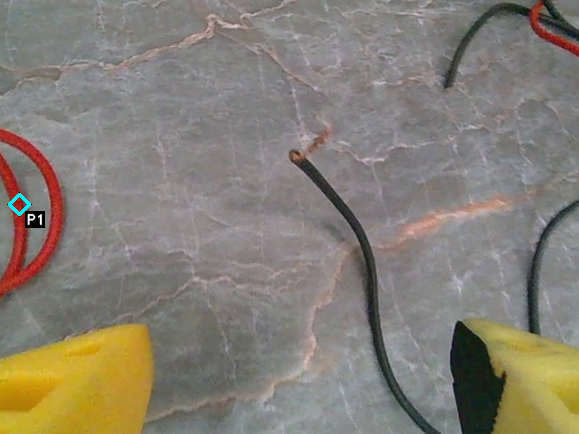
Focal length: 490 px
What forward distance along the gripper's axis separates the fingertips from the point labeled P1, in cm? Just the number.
5.0
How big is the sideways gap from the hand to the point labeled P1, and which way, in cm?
8.1 left
